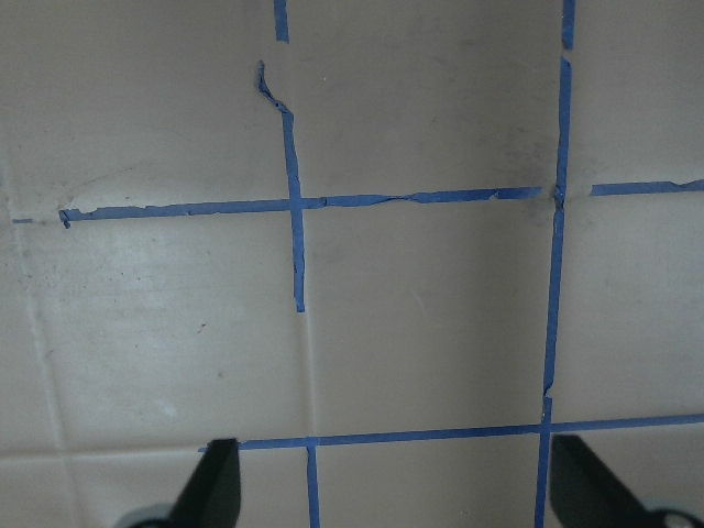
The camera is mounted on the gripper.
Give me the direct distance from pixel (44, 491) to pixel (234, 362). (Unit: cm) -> approximately 24.4 cm
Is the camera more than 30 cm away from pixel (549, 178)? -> yes
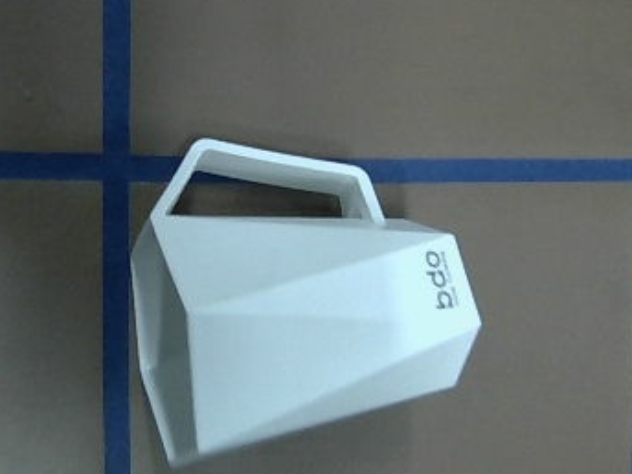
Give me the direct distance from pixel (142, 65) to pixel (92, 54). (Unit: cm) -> approximately 1.8 cm
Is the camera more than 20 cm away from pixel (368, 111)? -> yes
